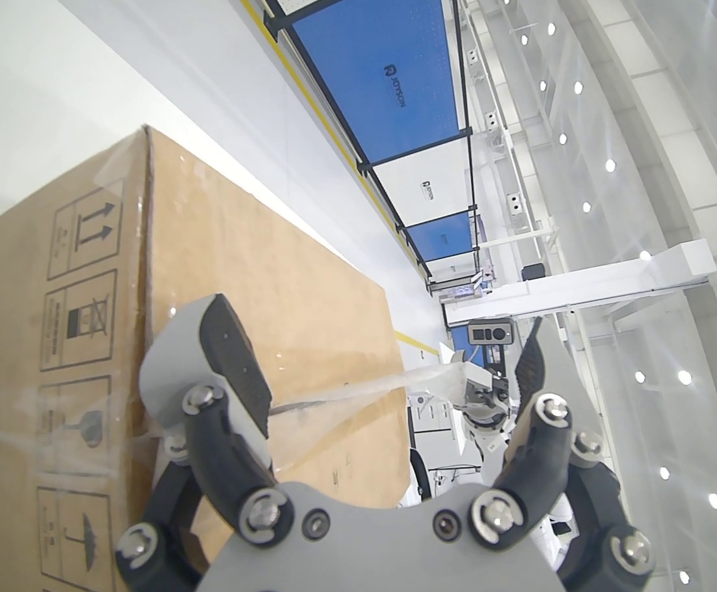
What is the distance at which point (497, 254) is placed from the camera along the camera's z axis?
613.1cm

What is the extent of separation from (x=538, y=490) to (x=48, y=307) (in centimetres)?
18.3

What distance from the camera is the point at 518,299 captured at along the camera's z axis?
5.326 m

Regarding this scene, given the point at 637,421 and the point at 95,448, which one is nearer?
the point at 95,448

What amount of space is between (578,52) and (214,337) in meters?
7.048

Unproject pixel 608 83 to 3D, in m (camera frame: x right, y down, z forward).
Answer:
(3.785, -3.256, 4.283)

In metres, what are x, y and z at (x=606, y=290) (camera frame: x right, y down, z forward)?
(3.713, -0.083, 4.320)

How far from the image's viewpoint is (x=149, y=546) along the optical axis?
6.5 centimetres

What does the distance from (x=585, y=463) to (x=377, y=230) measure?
3403 millimetres

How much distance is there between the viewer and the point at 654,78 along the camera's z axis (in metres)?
3.644

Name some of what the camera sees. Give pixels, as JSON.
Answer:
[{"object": "tape strip", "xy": [414, 379]}]

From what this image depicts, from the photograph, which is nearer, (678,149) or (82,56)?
(82,56)

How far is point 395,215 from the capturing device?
405.4 centimetres

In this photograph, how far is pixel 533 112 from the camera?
19.479ft

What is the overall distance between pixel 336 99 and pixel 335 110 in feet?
0.341

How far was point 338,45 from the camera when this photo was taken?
6.905 feet

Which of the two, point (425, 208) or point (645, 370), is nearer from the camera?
point (425, 208)

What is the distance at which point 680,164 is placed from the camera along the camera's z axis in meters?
3.429
